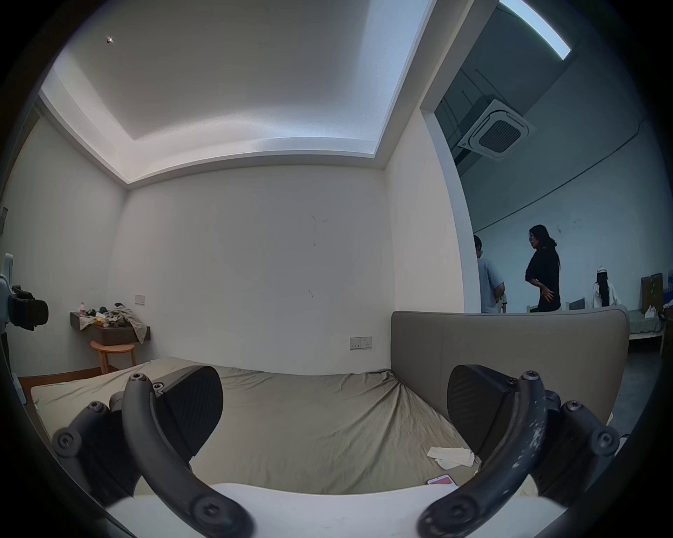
(1) How far from the camera would you say the spot at (476,137) is (cm)? Reply in plain English.
Solution: Depth: 201 cm.
(2) Need to know the nearer one: the spot at (509,270) or the spot at (271,256). Reply in plain English.
Solution: The spot at (271,256) is closest.
(3) Which one is closer up, the spot at (392,117) or the spot at (272,153)? Reply in plain English.
Solution: The spot at (392,117) sits closer.
(4) the depth at the spot at (172,204) (cm)? Reply in plain English.
Solution: I'd estimate 157 cm.
